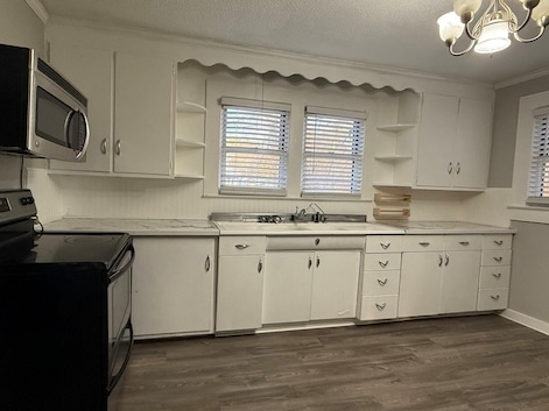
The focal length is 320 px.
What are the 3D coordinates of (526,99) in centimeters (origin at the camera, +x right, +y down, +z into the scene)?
(250, -106, 341)

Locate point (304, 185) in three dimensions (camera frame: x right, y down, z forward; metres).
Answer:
(0.30, -0.21, 3.36)

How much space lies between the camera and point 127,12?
7.18 ft

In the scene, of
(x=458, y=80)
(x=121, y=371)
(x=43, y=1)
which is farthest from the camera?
(x=458, y=80)

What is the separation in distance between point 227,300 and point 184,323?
37 centimetres

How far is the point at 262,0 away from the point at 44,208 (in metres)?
2.16

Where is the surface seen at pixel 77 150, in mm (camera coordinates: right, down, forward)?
(-1110, -306, 1700)

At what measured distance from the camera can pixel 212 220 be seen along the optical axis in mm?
2976

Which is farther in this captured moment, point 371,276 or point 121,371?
point 371,276

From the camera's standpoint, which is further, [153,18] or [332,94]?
[332,94]

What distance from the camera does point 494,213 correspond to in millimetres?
3694

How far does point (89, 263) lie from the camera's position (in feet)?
4.28

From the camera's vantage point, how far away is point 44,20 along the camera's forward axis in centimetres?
220

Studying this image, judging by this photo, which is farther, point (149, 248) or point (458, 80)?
point (458, 80)

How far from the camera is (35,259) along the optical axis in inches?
51.4

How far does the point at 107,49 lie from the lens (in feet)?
7.73

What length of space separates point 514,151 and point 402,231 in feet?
5.21

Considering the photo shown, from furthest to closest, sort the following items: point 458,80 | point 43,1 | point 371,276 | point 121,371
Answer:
1. point 458,80
2. point 371,276
3. point 43,1
4. point 121,371

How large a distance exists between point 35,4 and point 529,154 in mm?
4437

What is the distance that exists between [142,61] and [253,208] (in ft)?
5.27

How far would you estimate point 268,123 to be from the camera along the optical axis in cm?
317

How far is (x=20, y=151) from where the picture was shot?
1.34 meters

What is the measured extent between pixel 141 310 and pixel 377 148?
9.40 feet
